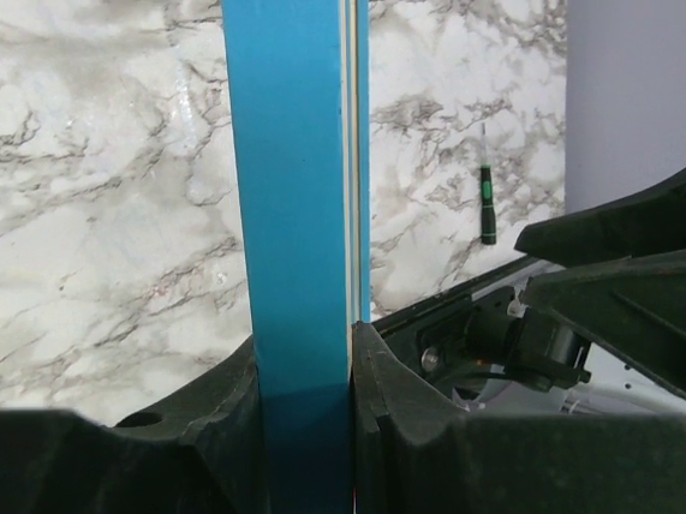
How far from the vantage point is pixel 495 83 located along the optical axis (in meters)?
0.58

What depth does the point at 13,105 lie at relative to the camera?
0.890ft

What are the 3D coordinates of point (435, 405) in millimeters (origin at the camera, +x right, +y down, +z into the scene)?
(16, 26, 80)

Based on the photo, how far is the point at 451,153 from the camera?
1.765 feet

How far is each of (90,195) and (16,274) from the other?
6.5 cm

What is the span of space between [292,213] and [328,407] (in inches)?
1.72

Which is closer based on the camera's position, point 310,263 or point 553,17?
point 310,263

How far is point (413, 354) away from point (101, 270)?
34.4 centimetres

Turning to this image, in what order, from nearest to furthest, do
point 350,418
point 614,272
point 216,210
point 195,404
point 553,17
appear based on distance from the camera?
1. point 195,404
2. point 350,418
3. point 614,272
4. point 216,210
5. point 553,17

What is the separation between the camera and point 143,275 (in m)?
0.33

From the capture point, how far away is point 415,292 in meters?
0.52

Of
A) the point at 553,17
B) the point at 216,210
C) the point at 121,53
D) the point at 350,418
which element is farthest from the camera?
the point at 553,17

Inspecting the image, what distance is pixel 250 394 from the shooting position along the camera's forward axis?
0.09 meters

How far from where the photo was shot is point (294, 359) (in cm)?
10.0

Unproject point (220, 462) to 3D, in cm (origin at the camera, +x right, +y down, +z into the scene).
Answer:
(-1.7, 2.9, 6.5)

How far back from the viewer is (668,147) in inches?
25.42

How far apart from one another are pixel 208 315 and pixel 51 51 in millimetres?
200

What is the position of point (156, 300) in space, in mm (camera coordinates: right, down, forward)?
(-134, 32, 337)

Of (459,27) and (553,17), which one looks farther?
(553,17)

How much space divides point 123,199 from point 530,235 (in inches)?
10.30

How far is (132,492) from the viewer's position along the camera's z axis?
4.5 cm

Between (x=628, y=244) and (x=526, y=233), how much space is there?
0.178ft

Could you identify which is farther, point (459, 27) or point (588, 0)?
point (588, 0)
